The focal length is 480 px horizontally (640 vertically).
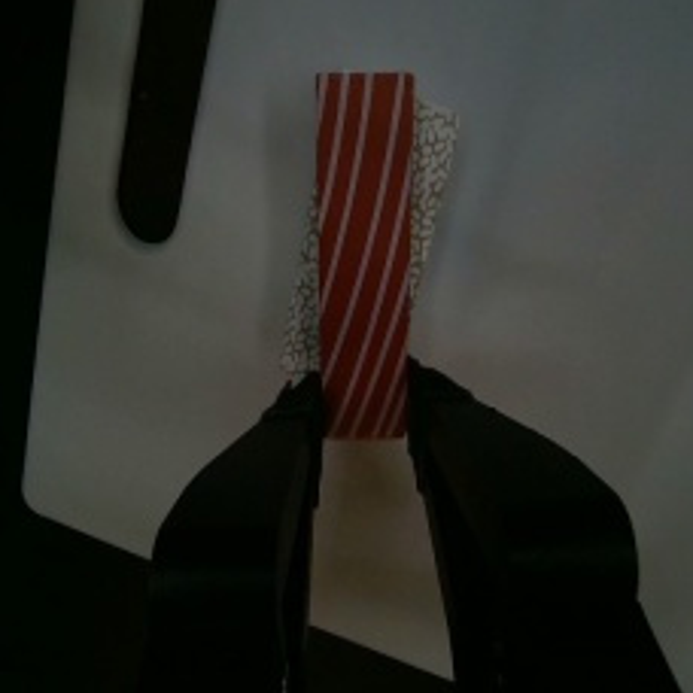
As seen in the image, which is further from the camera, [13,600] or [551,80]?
[13,600]

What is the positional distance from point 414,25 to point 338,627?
17.7 centimetres

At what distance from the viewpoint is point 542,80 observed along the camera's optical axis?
5.96 inches

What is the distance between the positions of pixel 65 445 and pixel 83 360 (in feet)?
0.100

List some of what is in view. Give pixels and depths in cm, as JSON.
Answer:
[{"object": "rice", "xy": [427, 205], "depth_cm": 14.3}, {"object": "salmon", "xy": [363, 235], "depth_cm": 12.9}]

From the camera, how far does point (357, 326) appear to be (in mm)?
134

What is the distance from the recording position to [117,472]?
19.2 cm

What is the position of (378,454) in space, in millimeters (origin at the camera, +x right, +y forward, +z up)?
(12, 184, -31)

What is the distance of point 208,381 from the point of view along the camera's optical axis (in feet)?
0.590

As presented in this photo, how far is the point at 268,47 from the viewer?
0.498 feet

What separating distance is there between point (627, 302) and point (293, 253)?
11.6 cm

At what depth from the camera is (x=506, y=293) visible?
16.8cm

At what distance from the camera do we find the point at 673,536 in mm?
185

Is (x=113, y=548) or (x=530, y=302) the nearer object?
(x=530, y=302)

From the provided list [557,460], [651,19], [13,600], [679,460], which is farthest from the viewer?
[13,600]

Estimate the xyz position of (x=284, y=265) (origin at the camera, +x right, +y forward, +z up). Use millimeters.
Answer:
(-22, 167, 21)

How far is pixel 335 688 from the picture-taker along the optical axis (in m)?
0.213

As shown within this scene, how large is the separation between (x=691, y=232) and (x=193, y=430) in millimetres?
184
